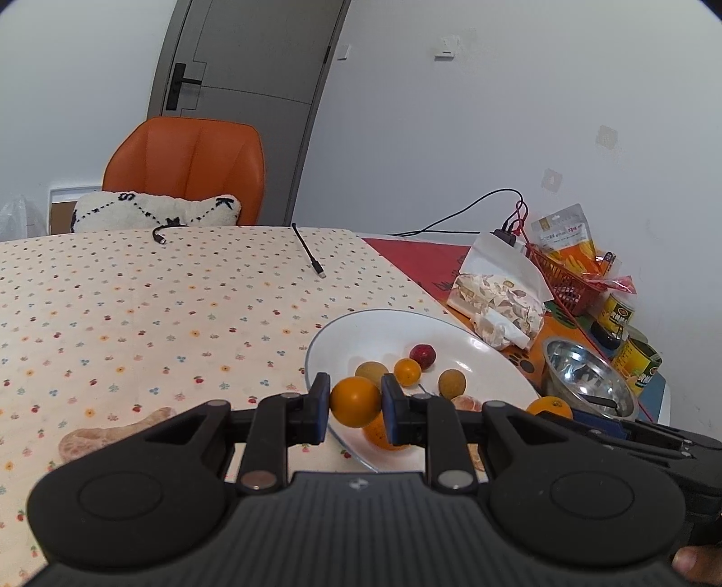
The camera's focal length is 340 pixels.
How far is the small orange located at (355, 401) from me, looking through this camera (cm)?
13
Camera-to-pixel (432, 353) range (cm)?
31
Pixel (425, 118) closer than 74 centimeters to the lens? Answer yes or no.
No.
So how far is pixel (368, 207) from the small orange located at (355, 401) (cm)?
130
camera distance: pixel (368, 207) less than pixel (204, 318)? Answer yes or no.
No.
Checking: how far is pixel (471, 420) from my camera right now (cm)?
10
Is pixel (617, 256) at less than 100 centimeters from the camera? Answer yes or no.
Yes.
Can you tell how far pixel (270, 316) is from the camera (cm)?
34
